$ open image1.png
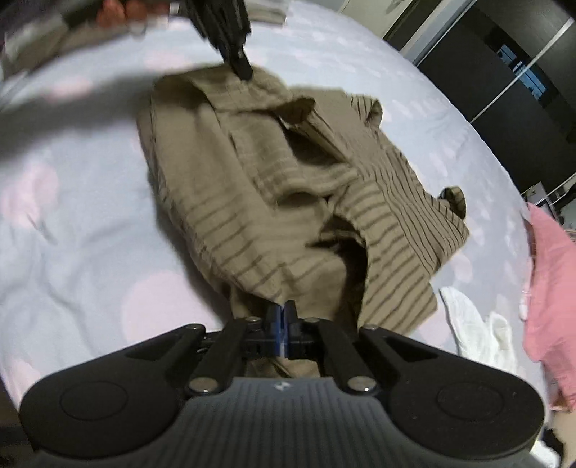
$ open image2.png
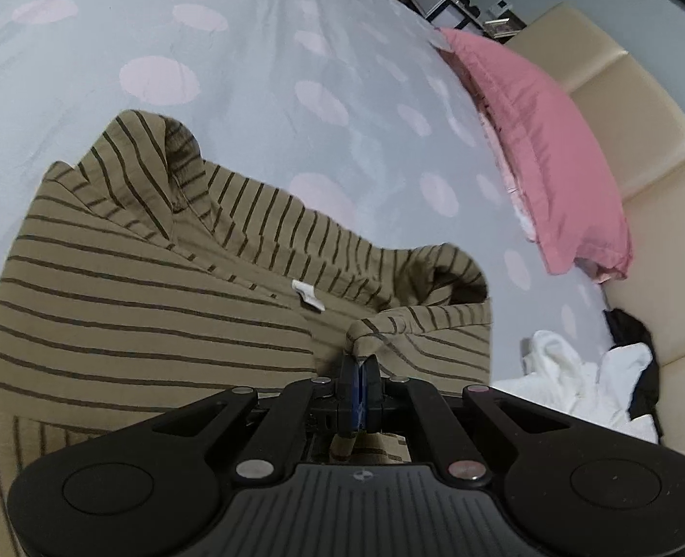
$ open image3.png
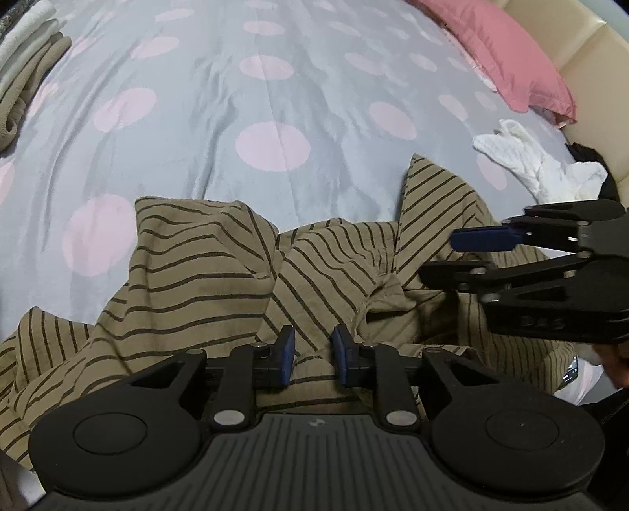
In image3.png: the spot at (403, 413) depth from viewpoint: 2.5in
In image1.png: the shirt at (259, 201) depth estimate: 7.2in
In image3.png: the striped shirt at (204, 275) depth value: 6.2in
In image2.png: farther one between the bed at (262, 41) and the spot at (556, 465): the bed at (262, 41)
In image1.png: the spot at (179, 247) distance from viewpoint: 7.6in
